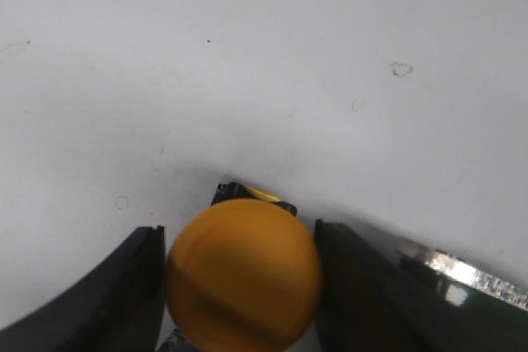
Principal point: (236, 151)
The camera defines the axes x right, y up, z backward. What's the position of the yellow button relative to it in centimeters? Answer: (0.2, -3.0, -10.6)
